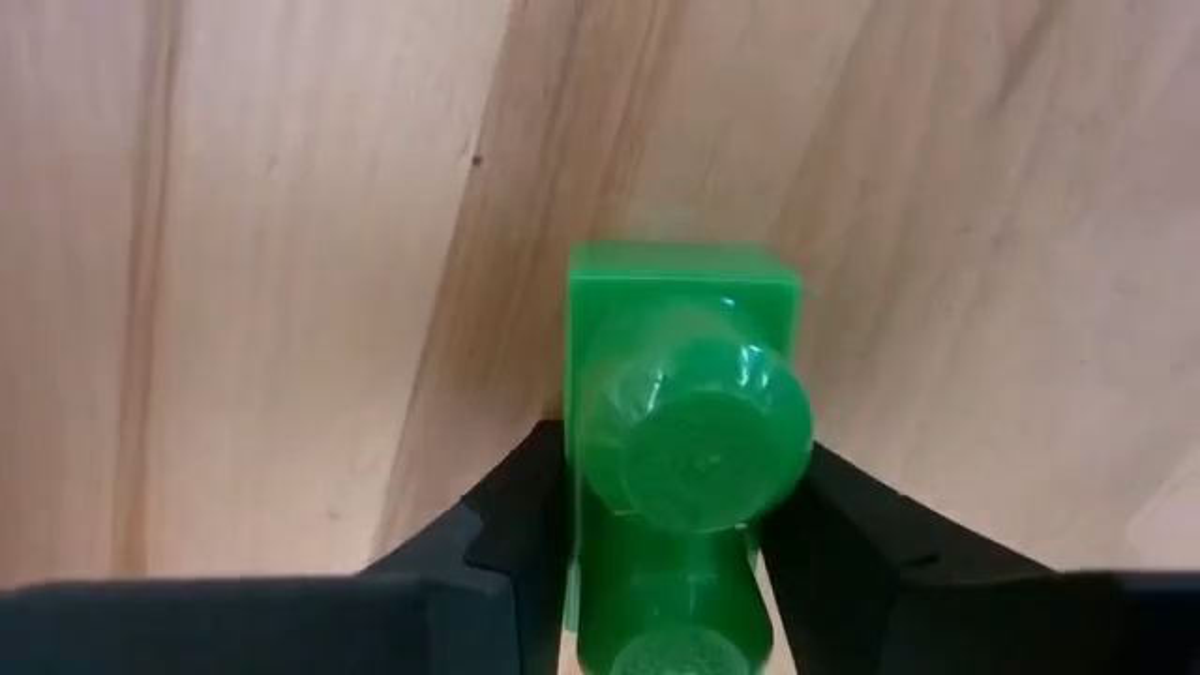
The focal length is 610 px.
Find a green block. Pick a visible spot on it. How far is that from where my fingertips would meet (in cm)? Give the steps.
Where the fingertips would meet: at (661, 449), depth ≈ 11.0 cm
Green block: at (689, 413), depth ≈ 6.8 cm
Forward = object depth - fingertip depth = 6.8 - 11.0 = -4.2 cm
Right of the fingertips ≈ -0.1 cm
Down from the fingertips ≈ -1.1 cm
Straight-line distance = √(forward² + right² + down²) = √((-4.2)² + (-0.1)² + (-1.1)²) = 4.3 cm
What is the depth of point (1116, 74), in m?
0.090
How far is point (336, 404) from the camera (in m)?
0.100
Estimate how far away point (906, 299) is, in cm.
10.1
